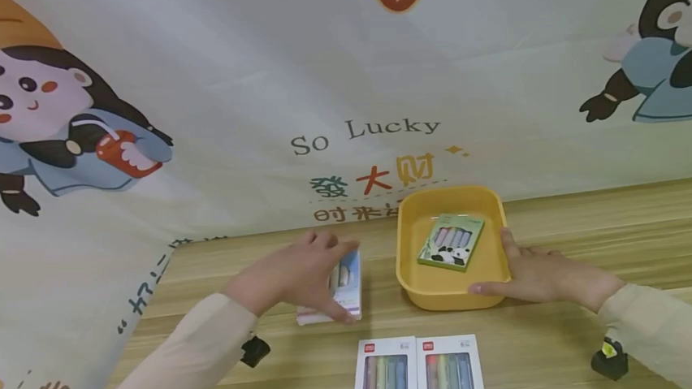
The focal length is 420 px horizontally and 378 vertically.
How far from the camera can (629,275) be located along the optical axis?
535 millimetres

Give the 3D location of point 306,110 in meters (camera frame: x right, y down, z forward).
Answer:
(-0.050, -0.121, 0.572)

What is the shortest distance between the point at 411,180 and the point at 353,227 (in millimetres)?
159

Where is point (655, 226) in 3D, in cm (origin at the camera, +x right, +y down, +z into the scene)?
(47.2, 5.2, 59.8)

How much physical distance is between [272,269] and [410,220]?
30.8 cm

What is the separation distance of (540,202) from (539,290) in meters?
0.319

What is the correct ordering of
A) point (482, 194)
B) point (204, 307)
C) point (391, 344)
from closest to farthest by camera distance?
point (204, 307), point (391, 344), point (482, 194)

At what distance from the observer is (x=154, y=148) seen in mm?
648

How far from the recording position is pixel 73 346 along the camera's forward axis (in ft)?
1.962

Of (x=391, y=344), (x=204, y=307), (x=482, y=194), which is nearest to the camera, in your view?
(x=204, y=307)

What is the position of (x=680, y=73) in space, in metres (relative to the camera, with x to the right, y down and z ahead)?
(0.398, -0.161, 0.482)

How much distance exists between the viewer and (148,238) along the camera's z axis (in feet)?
2.580

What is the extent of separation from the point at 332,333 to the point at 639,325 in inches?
15.37

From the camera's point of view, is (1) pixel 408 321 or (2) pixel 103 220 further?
(2) pixel 103 220

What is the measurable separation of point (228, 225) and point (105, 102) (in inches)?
11.98

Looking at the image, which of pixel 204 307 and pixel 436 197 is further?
pixel 436 197

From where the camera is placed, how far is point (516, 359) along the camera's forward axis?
1.586 feet

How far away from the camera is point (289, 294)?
0.443 metres

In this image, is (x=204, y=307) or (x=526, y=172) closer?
(x=204, y=307)

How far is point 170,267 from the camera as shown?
2.628 feet

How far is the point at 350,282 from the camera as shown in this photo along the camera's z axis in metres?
0.532

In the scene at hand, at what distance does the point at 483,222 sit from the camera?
0.684 meters

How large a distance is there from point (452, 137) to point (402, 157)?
87 millimetres
